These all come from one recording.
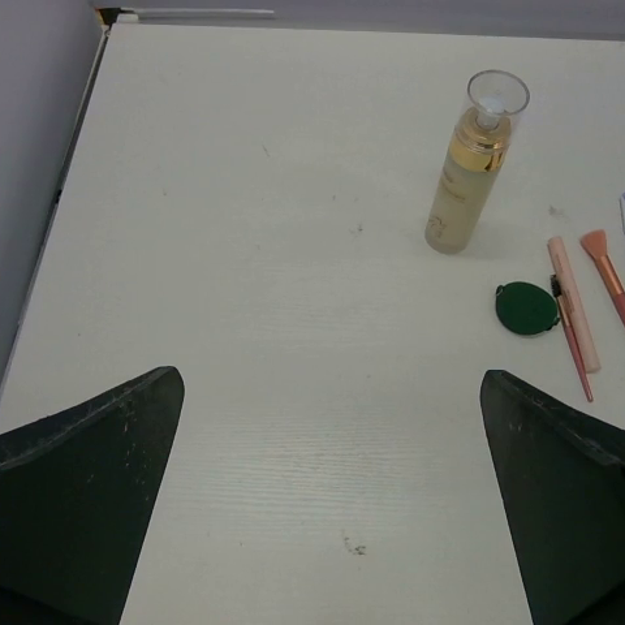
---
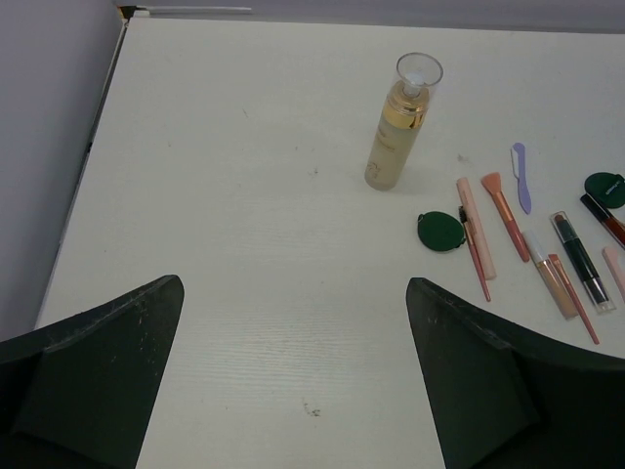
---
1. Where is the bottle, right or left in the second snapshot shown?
right
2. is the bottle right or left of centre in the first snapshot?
right
